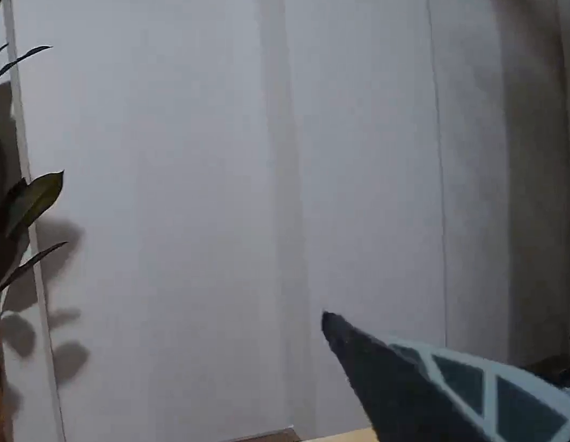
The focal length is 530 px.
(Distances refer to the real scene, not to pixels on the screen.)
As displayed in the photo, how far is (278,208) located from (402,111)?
0.493m

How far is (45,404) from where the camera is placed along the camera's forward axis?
139.5 centimetres

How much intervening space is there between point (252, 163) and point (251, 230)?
0.222 m

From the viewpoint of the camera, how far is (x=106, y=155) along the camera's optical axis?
61.17 inches

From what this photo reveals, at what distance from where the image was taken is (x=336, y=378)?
5.737 ft

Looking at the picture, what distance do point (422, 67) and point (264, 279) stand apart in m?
0.853

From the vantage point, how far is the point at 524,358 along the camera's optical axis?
2287 mm

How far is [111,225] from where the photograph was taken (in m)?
1.589

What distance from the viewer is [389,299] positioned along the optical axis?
69.53 inches

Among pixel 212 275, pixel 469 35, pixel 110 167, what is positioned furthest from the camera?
pixel 469 35

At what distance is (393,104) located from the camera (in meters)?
1.682

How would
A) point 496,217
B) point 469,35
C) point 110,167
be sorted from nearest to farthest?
point 110,167 → point 469,35 → point 496,217

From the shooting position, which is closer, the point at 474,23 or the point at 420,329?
the point at 420,329

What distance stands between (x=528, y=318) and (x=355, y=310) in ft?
3.127

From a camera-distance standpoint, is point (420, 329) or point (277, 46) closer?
point (277, 46)

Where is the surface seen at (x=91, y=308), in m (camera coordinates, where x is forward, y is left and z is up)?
(1.598, 0.602, -0.287)

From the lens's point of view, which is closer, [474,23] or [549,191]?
[474,23]

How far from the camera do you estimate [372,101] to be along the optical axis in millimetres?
1654

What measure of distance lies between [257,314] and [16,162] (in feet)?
3.102

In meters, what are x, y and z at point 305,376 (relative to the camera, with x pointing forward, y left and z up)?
(1.761, -0.075, -0.510)

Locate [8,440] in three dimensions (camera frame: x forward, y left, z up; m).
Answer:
(1.360, 0.766, -0.643)

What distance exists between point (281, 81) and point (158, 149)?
435 millimetres

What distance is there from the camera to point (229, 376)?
5.935ft
